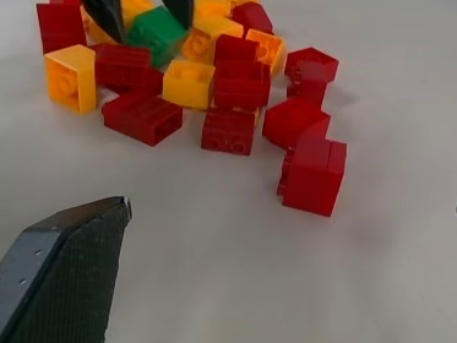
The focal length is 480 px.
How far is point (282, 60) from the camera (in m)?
0.380
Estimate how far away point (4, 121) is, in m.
0.280
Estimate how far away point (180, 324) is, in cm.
18.8
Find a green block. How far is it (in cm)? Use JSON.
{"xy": [154, 30], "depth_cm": 33.7}
